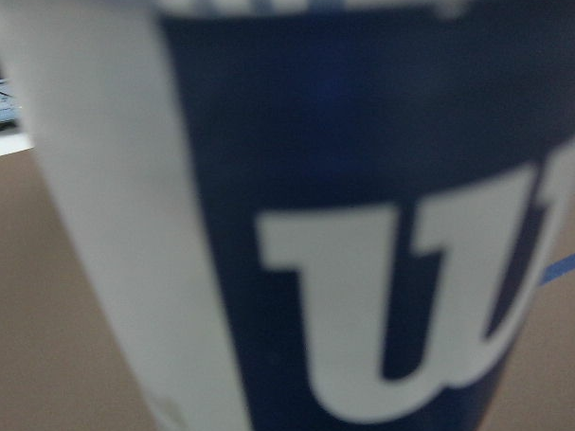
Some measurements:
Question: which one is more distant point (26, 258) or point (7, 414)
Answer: point (26, 258)

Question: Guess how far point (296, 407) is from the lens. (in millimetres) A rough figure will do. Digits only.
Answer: 105

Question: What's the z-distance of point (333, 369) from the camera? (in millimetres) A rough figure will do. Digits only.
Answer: 103

